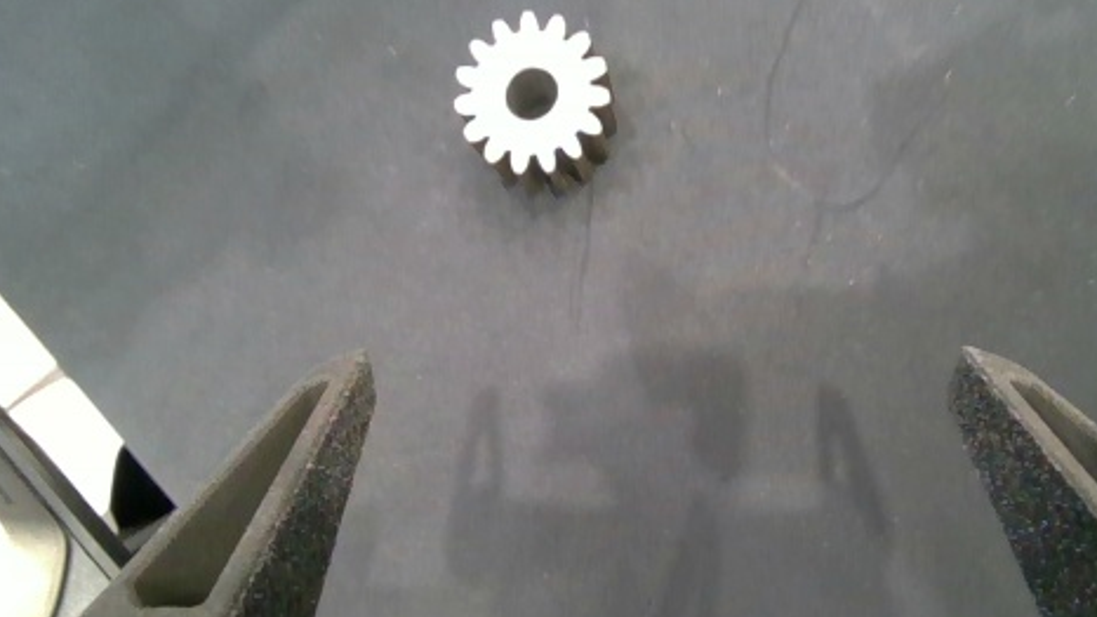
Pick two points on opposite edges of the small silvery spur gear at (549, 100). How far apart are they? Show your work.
True span: about 4.0 cm
Edges: (460, 114), (610, 92)
Span in pixels = sqrt((610 - 460)^2 + (114 - 92)^2) = 152 px
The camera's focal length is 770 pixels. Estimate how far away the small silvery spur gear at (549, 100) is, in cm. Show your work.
Distance = focal length * true span / span in pixels = 770 * 4.0 / 152 = 20.3 cm
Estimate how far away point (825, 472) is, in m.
0.222
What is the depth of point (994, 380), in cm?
11.2
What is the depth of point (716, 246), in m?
0.222
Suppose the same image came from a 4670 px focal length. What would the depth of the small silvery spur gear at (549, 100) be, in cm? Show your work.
Distance = focal length * true span / span in pixels = 4670 * 4.0 / 152 = 122.9 cm
